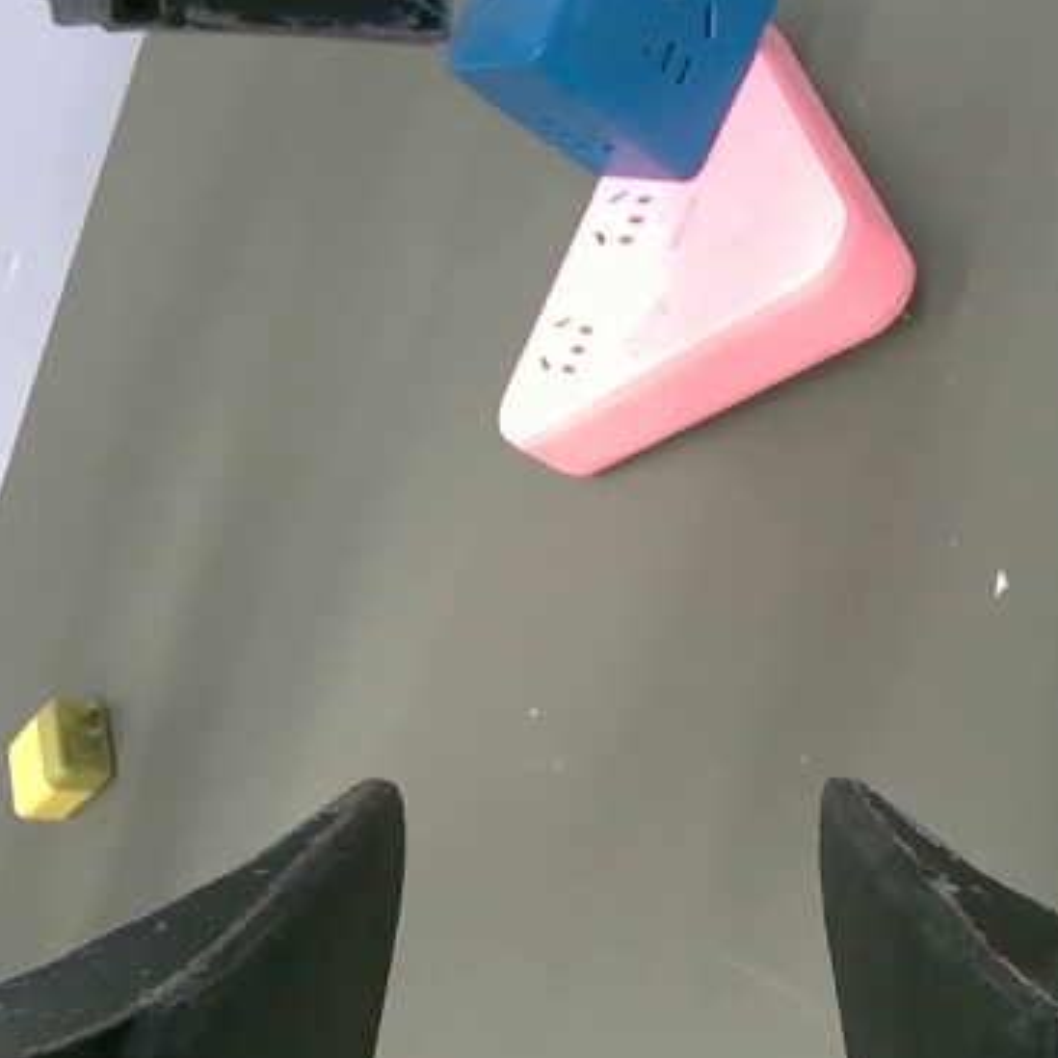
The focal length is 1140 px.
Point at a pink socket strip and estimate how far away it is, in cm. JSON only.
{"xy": [706, 290], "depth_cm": 30.4}
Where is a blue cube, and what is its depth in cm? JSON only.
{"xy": [617, 47], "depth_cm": 29.0}
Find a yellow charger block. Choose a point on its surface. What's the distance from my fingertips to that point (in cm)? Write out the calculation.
Where the fingertips would meet: pixel (610, 802), depth: about 14.9 cm
Yellow charger block: pixel (56, 755), depth: about 50.3 cm
Forward = object depth - fingertip depth = 50.3 - 14.9 = 35.4 cm
Right of the fingertips: about -25.7 cm
Down from the fingertips: about 2.8 cm
Straight-line distance = sqrt(forward^2 + right^2 + down^2) = sqrt(35.4^2 + (-25.7)^2 + 2.8^2) = 43.8 cm
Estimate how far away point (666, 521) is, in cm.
35.3
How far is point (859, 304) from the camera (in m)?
0.290
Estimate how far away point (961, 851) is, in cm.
28.0
